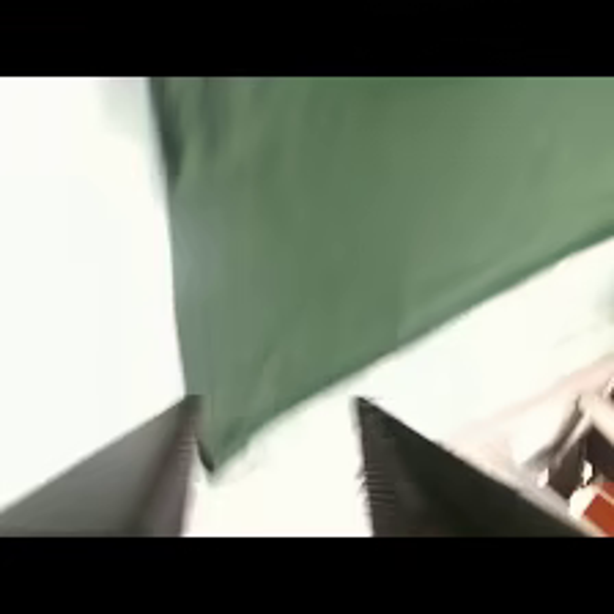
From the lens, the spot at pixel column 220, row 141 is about 21.8 cm away.
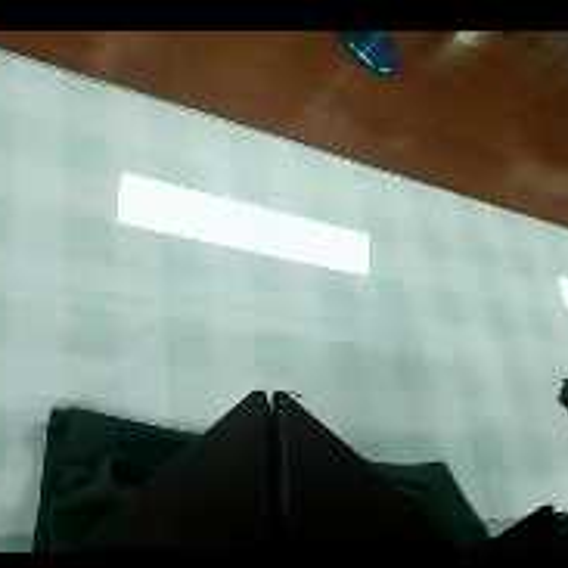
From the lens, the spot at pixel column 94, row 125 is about 60.8 cm away.
